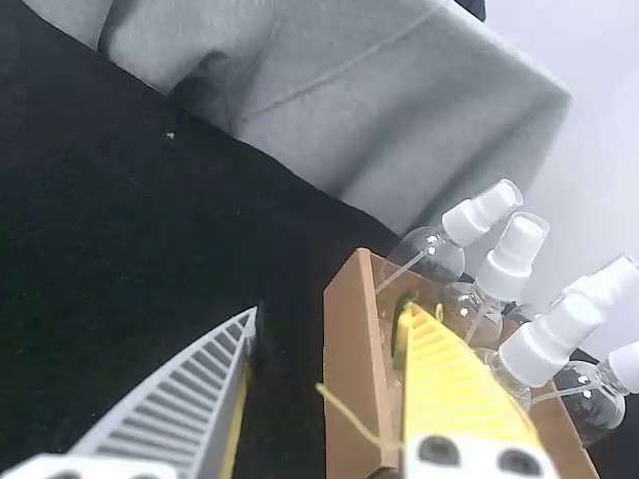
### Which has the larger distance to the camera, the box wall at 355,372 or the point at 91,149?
the point at 91,149

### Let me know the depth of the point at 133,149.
about 370 mm

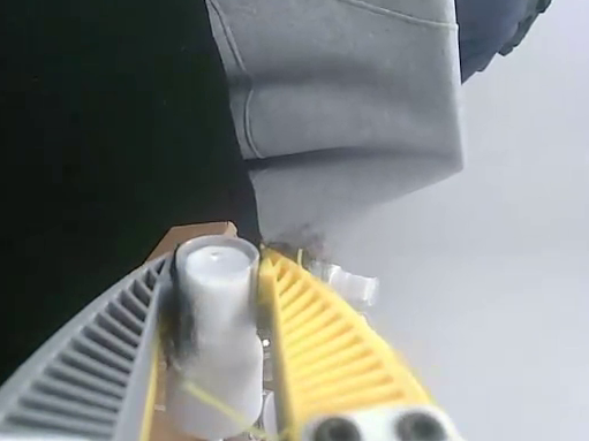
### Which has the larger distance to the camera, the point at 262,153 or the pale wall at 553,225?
the pale wall at 553,225

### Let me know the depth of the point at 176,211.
about 393 mm

